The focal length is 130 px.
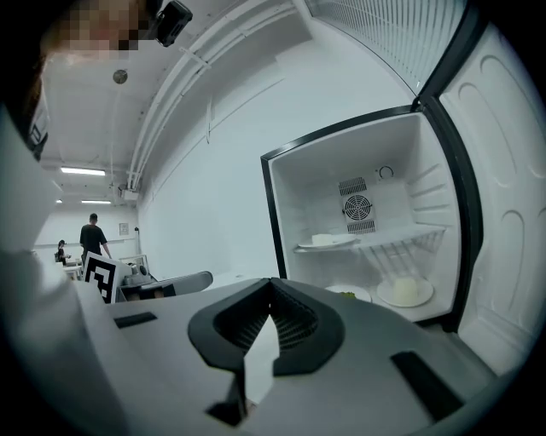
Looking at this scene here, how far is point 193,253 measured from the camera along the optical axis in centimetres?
126.5

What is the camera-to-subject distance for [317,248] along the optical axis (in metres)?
0.296

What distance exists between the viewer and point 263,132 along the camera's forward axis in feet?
2.617

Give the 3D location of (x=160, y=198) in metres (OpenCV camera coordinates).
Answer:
(-2.250, -0.360, 2.080)

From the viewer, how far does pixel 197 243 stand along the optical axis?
1211 mm

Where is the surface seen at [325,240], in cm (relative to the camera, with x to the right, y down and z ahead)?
(12.8, 5.9, 30.3)

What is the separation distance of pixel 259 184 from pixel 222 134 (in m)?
0.725

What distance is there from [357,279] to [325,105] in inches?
34.59

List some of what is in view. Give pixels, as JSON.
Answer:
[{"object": "mound plate", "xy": [405, 291]}]

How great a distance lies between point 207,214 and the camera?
110.6cm

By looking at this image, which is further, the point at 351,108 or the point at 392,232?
the point at 351,108

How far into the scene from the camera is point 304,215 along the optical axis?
0.441 metres

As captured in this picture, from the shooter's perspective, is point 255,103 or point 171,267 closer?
point 255,103

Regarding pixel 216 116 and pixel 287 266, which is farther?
pixel 216 116

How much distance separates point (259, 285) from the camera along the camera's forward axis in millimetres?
92

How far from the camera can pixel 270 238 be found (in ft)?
2.505

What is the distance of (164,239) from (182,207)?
108.7 cm

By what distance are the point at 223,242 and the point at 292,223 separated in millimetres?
812
